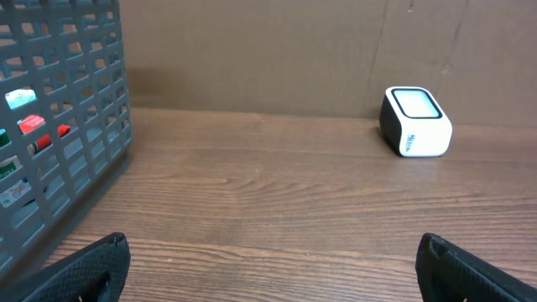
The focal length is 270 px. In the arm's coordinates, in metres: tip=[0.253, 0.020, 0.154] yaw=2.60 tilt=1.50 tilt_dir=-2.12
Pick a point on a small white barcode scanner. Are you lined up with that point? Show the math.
Small white barcode scanner: pixel (416, 129)
Spot straight below the gripper: below the picture
Error right in the picture ≈ 0.247 m
Error up in the picture ≈ 0.340 m
Picture right, in the arm's axes = (cos(yaw), sin(yaw)) = (cos(2.60), sin(2.60)) = (-0.857, 0.516)
Picture up, in the arm's axes = (-sin(yaw), cos(yaw)) = (-0.516, -0.857)
Move = error right × picture right + error up × picture up = 0.247 × (-0.857, 0.516) + 0.340 × (-0.516, -0.857) = (-0.387, -0.164) m
Goal = tip + move = (0.253, 0.020) + (-0.387, -0.164) = (-0.134, -0.144) m
Distance to move = √((-0.387)² + (-0.164)²) = 0.420 m
Lined up (within 0.02 m)? 0.420 ≥ 0.02, so no
